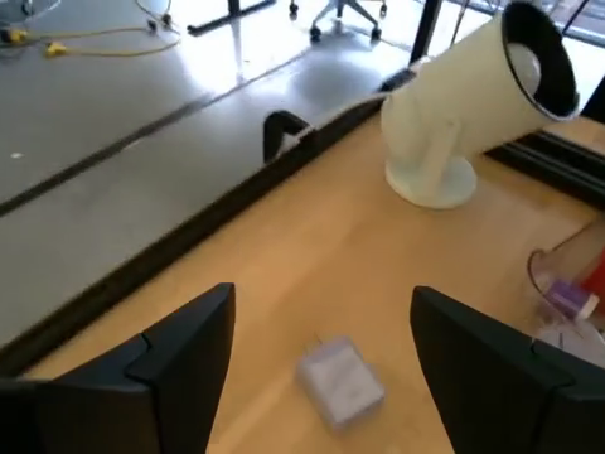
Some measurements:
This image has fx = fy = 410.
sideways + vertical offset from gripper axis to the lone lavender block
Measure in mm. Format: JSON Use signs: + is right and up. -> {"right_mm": 32, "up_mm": -147}
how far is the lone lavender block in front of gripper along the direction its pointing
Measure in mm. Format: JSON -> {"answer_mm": 144}
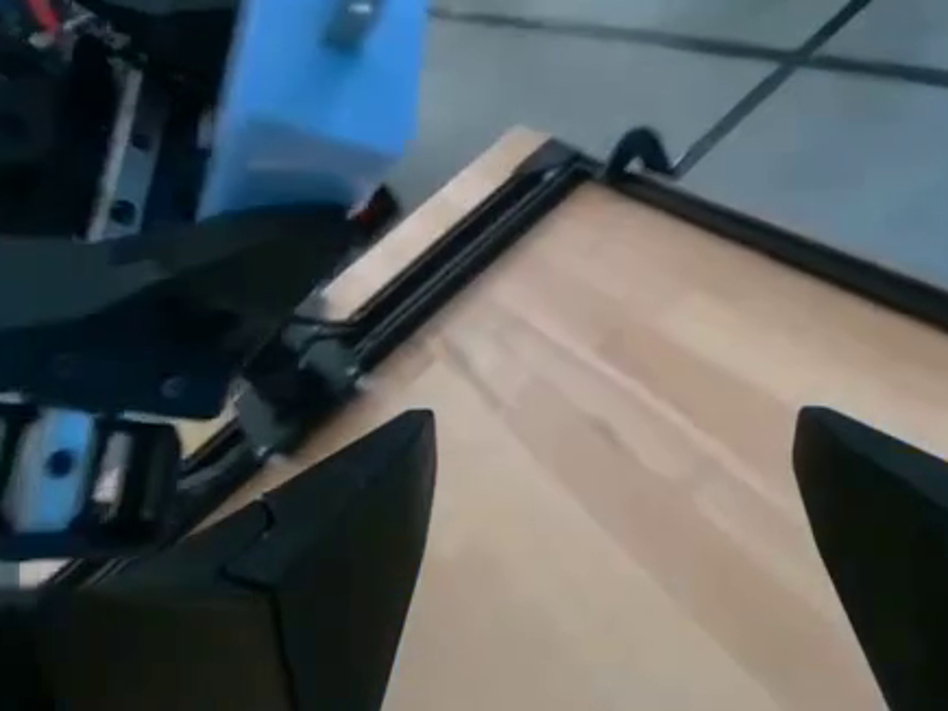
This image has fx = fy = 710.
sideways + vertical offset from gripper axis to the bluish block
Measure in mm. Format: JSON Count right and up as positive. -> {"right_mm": -48, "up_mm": 58}
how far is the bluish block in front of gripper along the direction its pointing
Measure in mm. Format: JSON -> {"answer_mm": 25}
